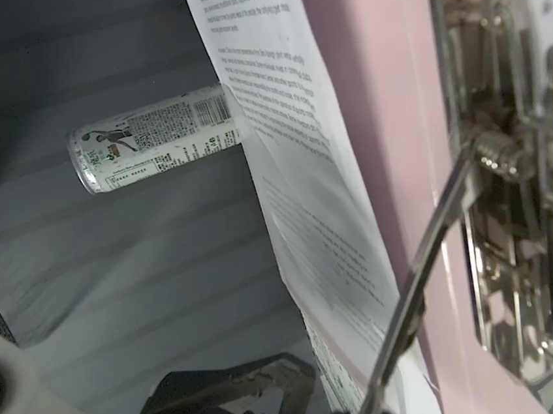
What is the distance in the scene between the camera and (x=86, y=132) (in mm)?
406

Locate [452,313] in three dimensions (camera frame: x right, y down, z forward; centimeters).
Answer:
(5.3, 3.0, 12.6)

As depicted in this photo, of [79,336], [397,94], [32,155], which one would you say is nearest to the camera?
[397,94]

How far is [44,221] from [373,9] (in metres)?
0.531

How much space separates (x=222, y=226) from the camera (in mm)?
594

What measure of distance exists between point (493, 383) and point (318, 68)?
0.329 feet

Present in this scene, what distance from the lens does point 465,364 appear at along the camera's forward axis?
132mm

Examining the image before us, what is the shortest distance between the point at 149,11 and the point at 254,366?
0.444m

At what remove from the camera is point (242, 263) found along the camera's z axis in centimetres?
61.5

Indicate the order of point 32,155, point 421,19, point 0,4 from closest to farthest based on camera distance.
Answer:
point 421,19 → point 0,4 → point 32,155

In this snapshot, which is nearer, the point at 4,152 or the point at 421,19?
the point at 421,19

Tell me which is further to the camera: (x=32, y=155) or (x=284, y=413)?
(x=32, y=155)

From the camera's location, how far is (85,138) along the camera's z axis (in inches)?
15.87

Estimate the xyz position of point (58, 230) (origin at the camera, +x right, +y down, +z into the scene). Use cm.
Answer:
(-23.5, 2.2, 55.6)

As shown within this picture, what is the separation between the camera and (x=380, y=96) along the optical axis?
11.3cm

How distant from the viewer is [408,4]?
81mm

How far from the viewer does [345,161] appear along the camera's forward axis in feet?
0.478

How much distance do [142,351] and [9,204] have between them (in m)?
0.226

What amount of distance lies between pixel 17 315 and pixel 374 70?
57.5 centimetres

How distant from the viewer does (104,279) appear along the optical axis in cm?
58.2

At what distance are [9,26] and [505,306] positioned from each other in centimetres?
54.0

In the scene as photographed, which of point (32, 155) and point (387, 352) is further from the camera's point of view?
point (32, 155)

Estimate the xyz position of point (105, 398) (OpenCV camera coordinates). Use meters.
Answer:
(-0.206, 0.226, 0.627)
